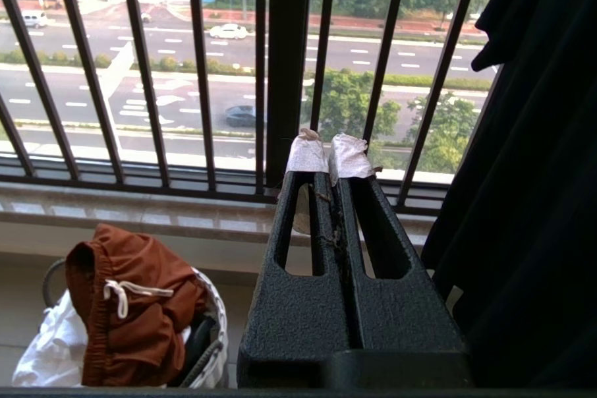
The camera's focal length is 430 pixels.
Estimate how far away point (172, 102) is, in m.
1.033
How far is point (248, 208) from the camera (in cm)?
120.3
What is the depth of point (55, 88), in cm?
102.2
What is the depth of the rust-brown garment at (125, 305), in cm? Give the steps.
Real span ≈ 24.8 cm
Edge pixels: (74, 305), (205, 305)
Span in pixels = 205 - 74 = 131 px
Depth = focal length * real span / span in pixels = 430 * 24.8 / 131 = 81.4 cm
